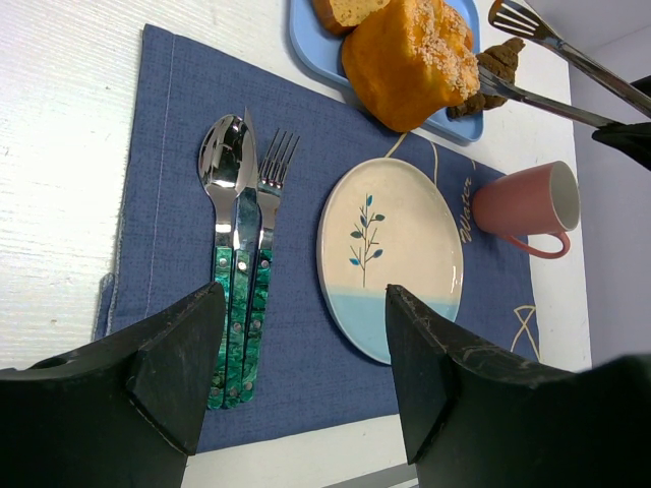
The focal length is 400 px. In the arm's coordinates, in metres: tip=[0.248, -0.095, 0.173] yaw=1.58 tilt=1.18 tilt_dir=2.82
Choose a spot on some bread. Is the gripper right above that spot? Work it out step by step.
Bread: pixel (410, 63)
Where the gripper would land: (165, 304)
Error right in the picture ≈ 0.163 m
Error up in the picture ≈ 0.208 m
Picture right, in the arm's axes = (cos(yaw), sin(yaw)) = (cos(1.58), sin(1.58)) = (-0.009, 1.000)
Picture up, in the arm's axes = (-sin(yaw), cos(yaw)) = (-1.000, -0.009)
Move = error right × picture right + error up × picture up = 0.163 × (-0.009, 1.000) + 0.208 × (-1.000, -0.009) = (-0.209, 0.161) m
New position = tip + move = (0.248, -0.095) + (-0.209, 0.161) = (0.039, 0.066) m
Length of the move = √((-0.209)² + 0.161²) = 0.264 m
Lined up (within 0.02 m)? 0.264 ≥ 0.02, so no
